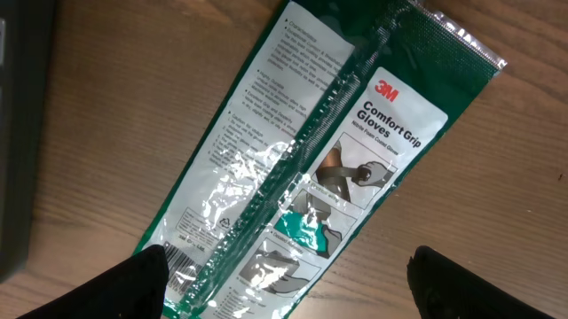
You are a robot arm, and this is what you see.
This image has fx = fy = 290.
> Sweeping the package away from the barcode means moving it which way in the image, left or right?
right
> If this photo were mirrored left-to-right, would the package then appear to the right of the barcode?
no
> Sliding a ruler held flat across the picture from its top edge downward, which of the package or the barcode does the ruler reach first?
the package
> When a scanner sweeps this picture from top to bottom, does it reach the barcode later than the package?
yes
